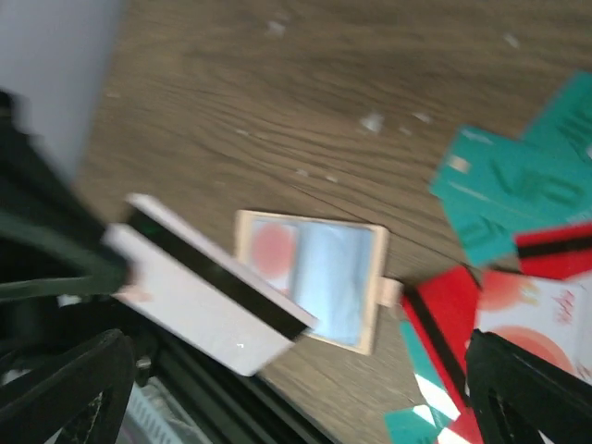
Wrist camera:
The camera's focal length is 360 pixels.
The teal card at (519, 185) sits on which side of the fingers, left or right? right
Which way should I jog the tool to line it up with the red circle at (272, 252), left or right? left
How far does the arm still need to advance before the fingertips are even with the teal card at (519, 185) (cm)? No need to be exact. 16 cm
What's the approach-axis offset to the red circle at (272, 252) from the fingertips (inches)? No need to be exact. 9 in
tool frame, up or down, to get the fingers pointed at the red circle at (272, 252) down
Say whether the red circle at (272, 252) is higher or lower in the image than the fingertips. higher
